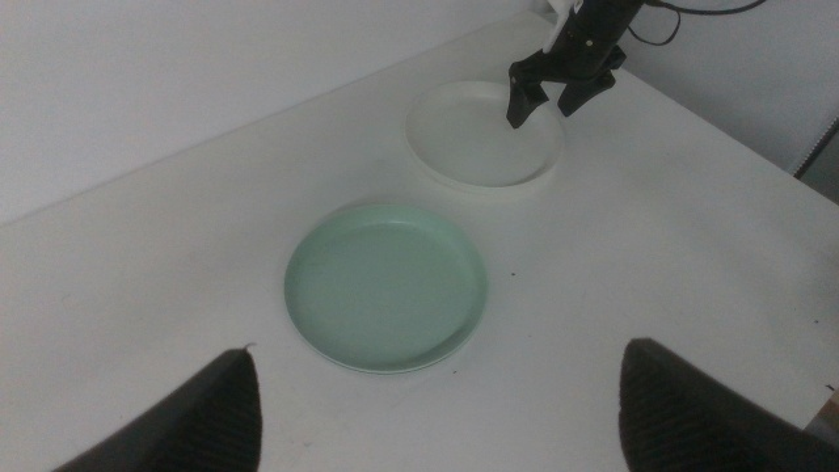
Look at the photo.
- side shift to align with the mint green bowl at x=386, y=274 (mm; count right as positive): -35
- fingertip plane to the mint green bowl (mm): 412
